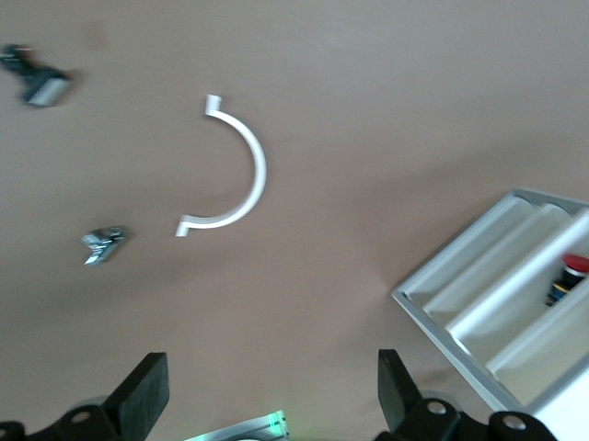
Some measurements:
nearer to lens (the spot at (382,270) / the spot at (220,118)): The spot at (220,118)
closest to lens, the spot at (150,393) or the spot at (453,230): The spot at (150,393)
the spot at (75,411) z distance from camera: 4.1 in
